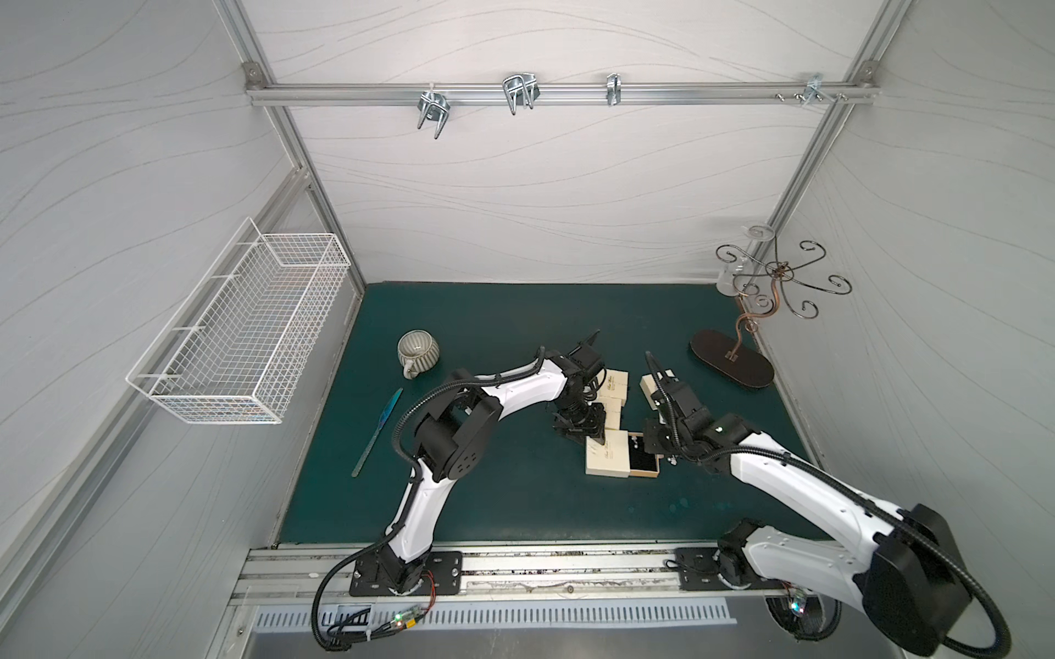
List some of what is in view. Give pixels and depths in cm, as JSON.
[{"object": "metal jewelry tree stand", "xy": [765, 274], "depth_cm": 82.4}, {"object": "grey ribbed ceramic mug", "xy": [418, 348], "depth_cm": 107.4}]
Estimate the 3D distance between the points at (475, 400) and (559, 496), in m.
0.402
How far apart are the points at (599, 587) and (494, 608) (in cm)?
19.4
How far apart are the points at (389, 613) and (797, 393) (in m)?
1.050
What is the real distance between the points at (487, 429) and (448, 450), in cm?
6.0
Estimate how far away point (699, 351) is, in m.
1.067
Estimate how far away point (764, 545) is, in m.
0.619
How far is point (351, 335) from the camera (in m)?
1.120
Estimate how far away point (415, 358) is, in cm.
97.8
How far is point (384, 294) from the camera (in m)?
1.243
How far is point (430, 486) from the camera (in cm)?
56.2
